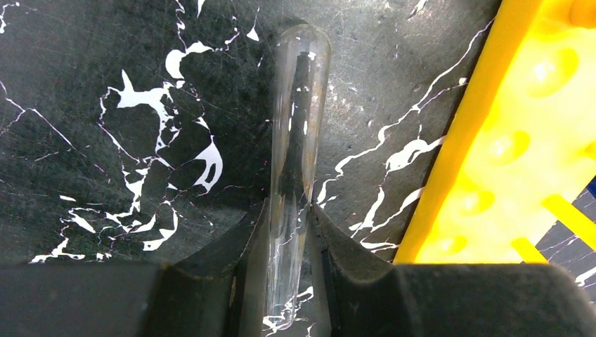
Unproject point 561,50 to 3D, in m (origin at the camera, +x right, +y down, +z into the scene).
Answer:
(0.090, -0.040, 0.100)

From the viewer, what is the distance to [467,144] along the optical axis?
123 mm

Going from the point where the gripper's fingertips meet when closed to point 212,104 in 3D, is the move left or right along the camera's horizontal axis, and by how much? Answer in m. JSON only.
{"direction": "left", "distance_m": 0.028}

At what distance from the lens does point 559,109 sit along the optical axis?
11.5cm

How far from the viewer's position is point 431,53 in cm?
11.1

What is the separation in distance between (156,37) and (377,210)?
126mm

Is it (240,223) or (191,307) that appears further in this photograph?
(240,223)

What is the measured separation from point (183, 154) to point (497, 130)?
0.416 feet

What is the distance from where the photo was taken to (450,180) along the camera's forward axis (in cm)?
13.5

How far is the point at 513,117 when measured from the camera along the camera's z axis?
11.5cm

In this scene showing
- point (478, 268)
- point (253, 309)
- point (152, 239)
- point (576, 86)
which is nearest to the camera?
point (478, 268)

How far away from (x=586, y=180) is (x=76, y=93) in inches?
8.65

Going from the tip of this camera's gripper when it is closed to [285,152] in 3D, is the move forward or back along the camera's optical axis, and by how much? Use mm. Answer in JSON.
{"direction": "back", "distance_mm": 26}

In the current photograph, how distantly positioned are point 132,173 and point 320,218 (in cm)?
8.2

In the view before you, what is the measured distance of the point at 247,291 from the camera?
0.07m

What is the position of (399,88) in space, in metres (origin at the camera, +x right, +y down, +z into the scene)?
(0.042, -0.032, 0.118)

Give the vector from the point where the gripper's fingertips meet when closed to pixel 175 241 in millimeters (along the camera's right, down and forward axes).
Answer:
(-59, 19, 9)

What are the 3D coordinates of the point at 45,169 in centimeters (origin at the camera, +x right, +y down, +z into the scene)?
(-10.1, -0.1, 12.3)

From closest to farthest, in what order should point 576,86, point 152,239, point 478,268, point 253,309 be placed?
point 478,268, point 253,309, point 576,86, point 152,239

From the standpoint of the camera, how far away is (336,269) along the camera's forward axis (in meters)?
0.07

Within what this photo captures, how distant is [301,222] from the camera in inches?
5.69

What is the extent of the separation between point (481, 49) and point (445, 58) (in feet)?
0.04

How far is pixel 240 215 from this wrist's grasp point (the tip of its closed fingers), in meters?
0.02

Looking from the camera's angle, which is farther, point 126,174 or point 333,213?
point 333,213

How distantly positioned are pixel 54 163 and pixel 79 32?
0.188 feet

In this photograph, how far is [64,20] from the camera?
9.2 centimetres

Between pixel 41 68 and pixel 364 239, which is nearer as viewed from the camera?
pixel 41 68
